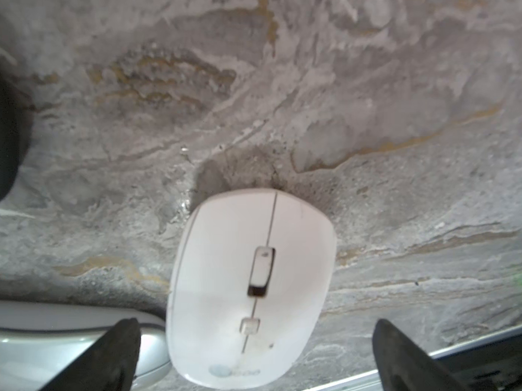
Prompt: Give the sideways, vertical and forward/back distances from the fingertips to the white oval mouse seen at (271, 238).
Response: 4mm to the right; 35mm up; 8mm forward

